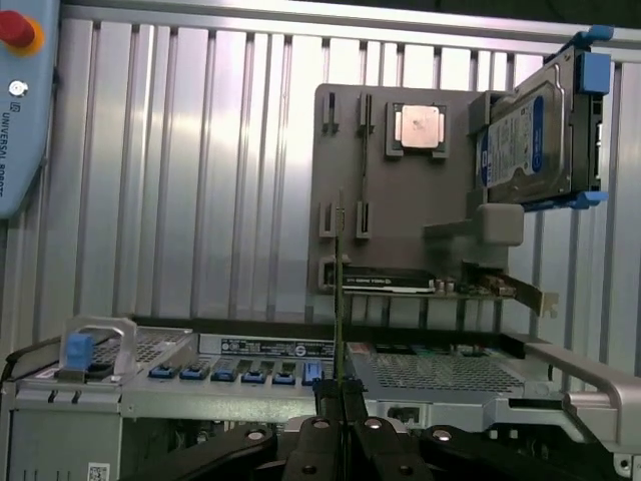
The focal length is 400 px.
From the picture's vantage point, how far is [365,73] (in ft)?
1.363

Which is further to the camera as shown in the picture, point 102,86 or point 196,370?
point 102,86

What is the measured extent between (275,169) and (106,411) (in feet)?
0.856

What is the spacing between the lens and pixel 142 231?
0.403 meters

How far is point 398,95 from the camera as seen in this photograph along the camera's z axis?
0.407m

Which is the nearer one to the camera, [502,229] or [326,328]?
[502,229]

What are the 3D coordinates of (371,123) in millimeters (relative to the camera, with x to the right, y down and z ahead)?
(50, -118, 384)

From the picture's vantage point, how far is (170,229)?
15.90 inches

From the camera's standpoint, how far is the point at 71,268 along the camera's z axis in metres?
0.400

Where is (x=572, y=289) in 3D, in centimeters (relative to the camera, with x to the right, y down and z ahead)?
(27.1, 4.7, 41.9)

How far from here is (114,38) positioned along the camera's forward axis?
1.323 feet

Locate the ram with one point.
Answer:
(341, 301)

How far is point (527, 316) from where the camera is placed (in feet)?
1.365

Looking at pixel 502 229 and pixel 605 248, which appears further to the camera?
pixel 605 248

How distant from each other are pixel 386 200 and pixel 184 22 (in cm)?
28.0

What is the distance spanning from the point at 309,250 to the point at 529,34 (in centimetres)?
33.2

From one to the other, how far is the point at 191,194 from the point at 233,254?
7.5 cm

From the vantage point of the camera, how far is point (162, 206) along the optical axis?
1.325 feet
